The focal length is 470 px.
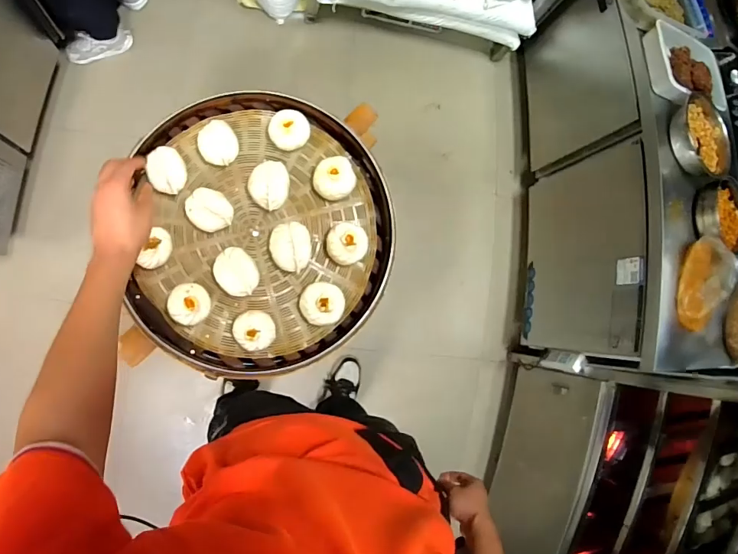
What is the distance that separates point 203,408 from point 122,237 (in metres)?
1.06

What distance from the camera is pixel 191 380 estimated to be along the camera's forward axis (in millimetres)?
1381

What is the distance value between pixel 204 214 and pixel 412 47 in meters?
1.33

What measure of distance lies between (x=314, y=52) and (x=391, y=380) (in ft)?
3.84

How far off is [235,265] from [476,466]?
1360mm

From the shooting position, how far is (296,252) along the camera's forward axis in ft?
2.20

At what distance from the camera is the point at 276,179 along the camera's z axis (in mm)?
666

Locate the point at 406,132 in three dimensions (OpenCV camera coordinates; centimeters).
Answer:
(14.2, -49.3, 159.0)

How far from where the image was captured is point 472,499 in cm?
66.0

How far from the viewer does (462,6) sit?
1.33m

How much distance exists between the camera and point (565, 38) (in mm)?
1378

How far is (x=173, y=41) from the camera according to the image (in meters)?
1.45

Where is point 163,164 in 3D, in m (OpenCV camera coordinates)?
(-0.305, -0.167, 0.643)

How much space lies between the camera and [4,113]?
0.96 meters

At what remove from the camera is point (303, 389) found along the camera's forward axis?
4.693 feet

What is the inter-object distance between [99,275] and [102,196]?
11.9cm

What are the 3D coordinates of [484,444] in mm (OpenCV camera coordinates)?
(456, 622, 1659)
